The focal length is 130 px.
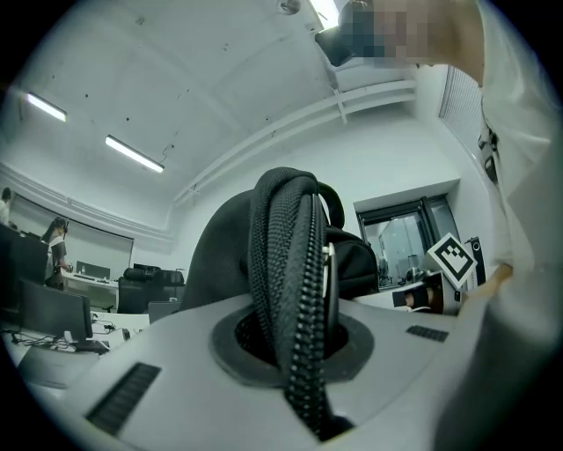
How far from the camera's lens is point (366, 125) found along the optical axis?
1309 mm

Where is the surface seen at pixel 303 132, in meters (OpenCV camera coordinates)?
(0.294, -1.374, 1.746)

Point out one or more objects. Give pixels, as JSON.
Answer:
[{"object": "backpack", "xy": [228, 264]}]

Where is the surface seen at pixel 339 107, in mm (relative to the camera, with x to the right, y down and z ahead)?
(582, -1227, 1058)

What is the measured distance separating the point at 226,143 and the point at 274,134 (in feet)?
3.382

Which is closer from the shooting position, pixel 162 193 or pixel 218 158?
pixel 218 158

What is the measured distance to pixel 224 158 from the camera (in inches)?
67.88

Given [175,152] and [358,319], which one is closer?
[358,319]

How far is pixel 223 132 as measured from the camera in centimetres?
183.0

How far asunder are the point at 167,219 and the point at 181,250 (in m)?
0.761

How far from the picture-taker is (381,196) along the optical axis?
3.330ft

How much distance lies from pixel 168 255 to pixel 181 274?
6.526 ft

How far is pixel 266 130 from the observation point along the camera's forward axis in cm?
139.6

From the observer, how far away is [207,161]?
2.308 m

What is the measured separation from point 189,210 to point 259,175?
2.060 m

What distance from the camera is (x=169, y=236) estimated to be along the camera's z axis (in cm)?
256.5

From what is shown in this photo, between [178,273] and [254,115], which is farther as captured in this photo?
[254,115]

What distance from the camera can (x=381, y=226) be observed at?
3.897ft
